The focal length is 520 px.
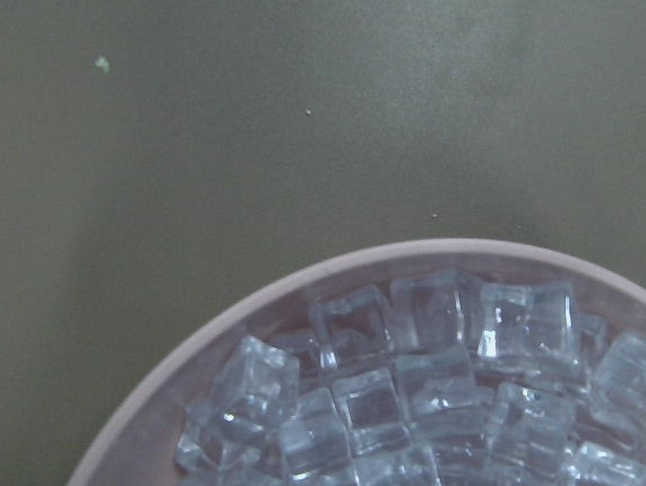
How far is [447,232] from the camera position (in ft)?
0.750

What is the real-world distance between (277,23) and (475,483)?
194mm

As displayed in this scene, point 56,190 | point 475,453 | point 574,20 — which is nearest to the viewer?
point 475,453

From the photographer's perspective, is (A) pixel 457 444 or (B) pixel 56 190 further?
(B) pixel 56 190

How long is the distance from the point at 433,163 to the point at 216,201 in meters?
0.095

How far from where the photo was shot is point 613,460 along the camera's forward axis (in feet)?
0.558

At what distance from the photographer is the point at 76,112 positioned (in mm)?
211

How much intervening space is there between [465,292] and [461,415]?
0.154ft

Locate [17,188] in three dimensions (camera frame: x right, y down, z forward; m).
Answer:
(-0.120, -0.021, 0.208)

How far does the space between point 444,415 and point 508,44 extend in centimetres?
16.5

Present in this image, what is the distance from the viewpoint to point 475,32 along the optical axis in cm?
23.4

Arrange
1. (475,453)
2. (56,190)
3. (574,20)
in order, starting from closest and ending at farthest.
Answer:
(475,453) → (56,190) → (574,20)

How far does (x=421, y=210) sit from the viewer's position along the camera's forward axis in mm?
228

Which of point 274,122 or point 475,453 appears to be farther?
point 274,122

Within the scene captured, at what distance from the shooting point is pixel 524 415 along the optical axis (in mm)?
179

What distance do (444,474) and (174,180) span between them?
0.491 feet

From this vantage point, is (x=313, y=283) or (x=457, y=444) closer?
(x=457, y=444)

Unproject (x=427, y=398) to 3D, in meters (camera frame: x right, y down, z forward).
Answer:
(0.037, 0.055, 0.184)

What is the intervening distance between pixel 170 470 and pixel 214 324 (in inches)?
2.18

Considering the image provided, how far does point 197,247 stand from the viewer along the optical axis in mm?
215

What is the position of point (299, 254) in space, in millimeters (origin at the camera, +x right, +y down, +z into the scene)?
(-10, 5, 220)

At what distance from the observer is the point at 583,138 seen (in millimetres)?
239

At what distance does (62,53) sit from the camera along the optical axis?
21.2cm
